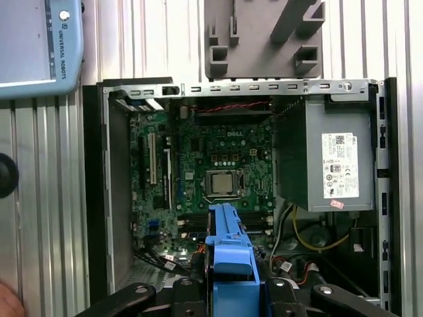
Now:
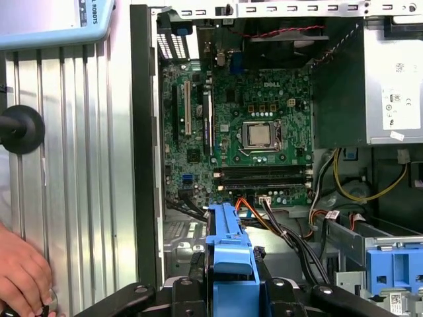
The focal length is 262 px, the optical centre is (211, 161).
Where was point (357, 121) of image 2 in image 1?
[302, 186]
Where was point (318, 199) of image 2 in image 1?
[279, 243]
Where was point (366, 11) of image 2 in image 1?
[305, 90]
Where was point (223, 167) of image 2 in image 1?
[188, 213]
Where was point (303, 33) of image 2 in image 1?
[248, 108]
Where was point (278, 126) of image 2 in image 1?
[240, 174]
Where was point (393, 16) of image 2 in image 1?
[330, 95]
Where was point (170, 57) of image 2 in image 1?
[135, 109]
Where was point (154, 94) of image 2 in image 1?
[106, 168]
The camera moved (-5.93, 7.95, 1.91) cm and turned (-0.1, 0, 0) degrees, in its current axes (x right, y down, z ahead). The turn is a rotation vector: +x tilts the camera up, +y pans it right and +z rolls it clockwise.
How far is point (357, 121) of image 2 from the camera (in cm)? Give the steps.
In image 1: (302, 186)
Lens distortion: small
Without the rotation = (302, 186) rotated by (0.1, 0, 0) degrees = (302, 186)
Shift in y = 186 − 121 = 65 px
Pixels from centre = 186 − 161 = 25 px
Depth = (focal length × move down − pixels from centre × move ahead) / shift = (262 × 7.95 − 25 × 1.91) / 65 = (2082.9 − 47.75) / 65 = 2035.15 / 65 = 31.3 cm
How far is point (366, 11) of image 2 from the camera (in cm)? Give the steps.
In image 1: (305, 90)
Lens distortion: small
Without the rotation = (305, 90) rotated by (0.1, 0, 0) degrees = (305, 90)
Shift in y = 90 − 11 = 79 px
Pixels from centre = 90 − 161 = -71 px
Depth = (focal length × move down − pixels from centre × move ahead) / shift = (262 × 7.95 − (-71) × 1.91) / 79 = (2082.9 − (-135.61)) / 79 = 2218.51 / 79 = 28.1 cm
